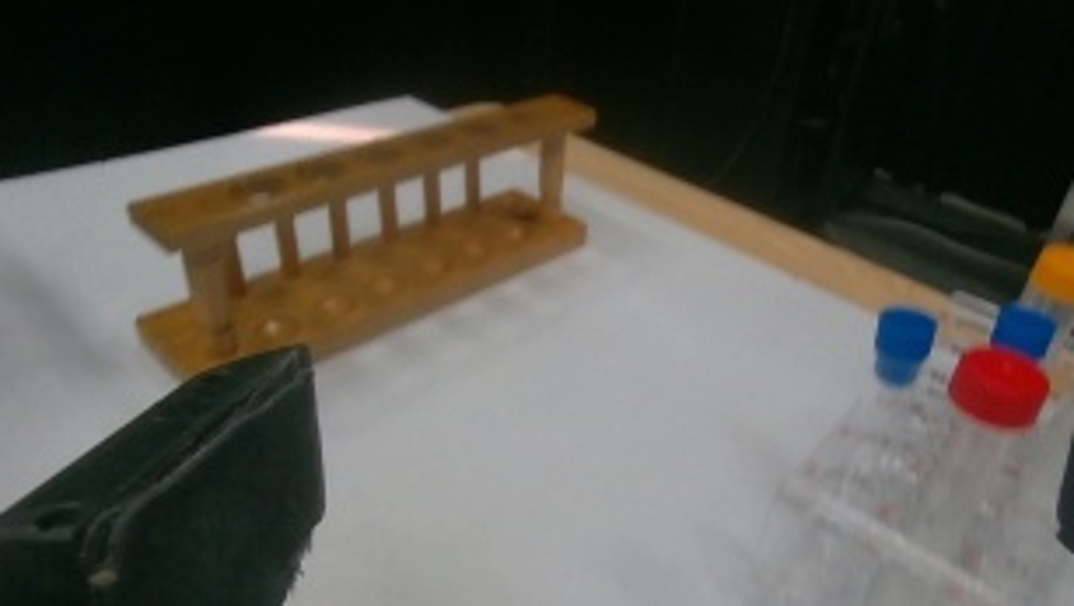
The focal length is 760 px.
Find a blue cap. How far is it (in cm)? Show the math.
Position in the image: (907, 327)
Opposite edges: (906, 310), (906, 383)
Size in the image = 383 - 310 = 73 px
Physical size ≈ 2.1 cm
Depth = focal length · physical size / size in the image = 760 · 2.1 / 73 = 21.9 cm
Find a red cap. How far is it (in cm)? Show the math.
Position in the image: (1002, 383)
Opposite edges: (958, 366), (1039, 406)
Size in the image = √((1039 - 958)² + (406 - 366)²) = 90 px
Physical size ≈ 2.0 cm
Depth = focal length · physical size / size in the image = 760 · 2.0 / 90 = 16.9 cm
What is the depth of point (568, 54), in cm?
170.2
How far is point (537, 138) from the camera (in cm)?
41.1
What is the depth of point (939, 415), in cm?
26.2
